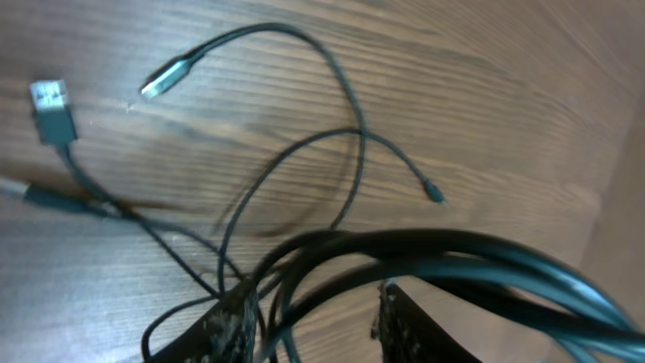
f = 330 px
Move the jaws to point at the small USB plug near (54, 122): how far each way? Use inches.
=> 5.5 in to the left / 1.0 in up
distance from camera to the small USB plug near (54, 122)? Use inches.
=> 6.6 in
